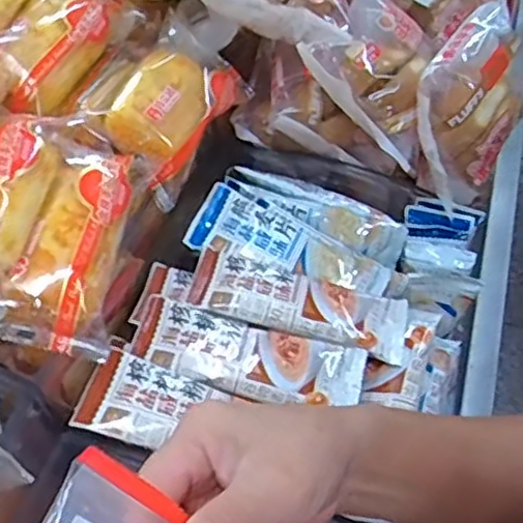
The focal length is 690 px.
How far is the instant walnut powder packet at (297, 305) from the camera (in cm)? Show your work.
Opposite edges: (193, 273), (405, 333)
Real size ≈ 16.7 cm
Apparent size = √((405 − 193)² + (333 − 273)²) = 220 px
Distance = focal length × real size / apparent size = 690 × 16.7 / 220 = 52.4 cm
